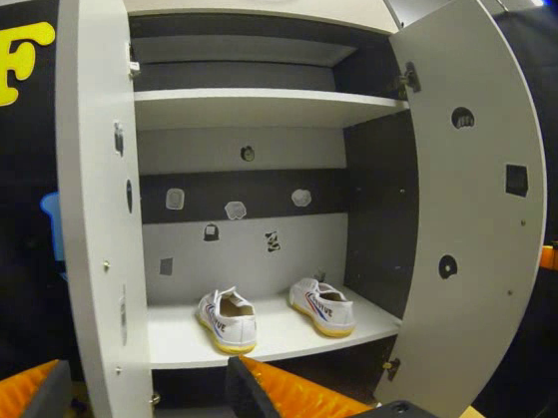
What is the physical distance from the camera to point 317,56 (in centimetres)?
67.2

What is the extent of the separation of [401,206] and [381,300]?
0.743 ft

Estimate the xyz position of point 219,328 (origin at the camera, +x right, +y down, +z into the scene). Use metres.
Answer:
(-0.085, 0.222, 0.486)

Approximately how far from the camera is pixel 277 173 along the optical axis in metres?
0.744

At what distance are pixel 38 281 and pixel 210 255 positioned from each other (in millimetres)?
487

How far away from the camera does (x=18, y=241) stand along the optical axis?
2.033 feet

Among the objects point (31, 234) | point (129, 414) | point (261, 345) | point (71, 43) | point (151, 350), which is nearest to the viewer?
point (71, 43)

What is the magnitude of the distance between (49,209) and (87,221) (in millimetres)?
689

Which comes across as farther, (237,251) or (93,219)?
(237,251)

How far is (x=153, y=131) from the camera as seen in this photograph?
64.3 centimetres

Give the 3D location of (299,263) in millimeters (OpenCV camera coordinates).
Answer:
(57, 148, 780)

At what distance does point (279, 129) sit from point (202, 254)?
37.6 centimetres

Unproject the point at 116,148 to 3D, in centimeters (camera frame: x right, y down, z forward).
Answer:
(-13.5, -6.1, 24.0)

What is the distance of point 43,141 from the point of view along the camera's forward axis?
0.634 meters

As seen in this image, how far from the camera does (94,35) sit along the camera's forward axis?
167mm

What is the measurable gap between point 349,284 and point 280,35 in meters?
0.642

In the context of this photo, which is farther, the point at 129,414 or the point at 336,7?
the point at 336,7

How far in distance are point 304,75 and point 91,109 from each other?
0.683 metres

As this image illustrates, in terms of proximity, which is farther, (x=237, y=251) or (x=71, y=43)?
(x=237, y=251)

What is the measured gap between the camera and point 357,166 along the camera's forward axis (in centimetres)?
74.4

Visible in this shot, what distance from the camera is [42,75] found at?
614mm

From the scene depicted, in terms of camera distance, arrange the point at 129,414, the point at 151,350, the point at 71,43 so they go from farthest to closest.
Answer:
the point at 151,350 → the point at 129,414 → the point at 71,43

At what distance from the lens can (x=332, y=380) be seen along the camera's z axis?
645 mm
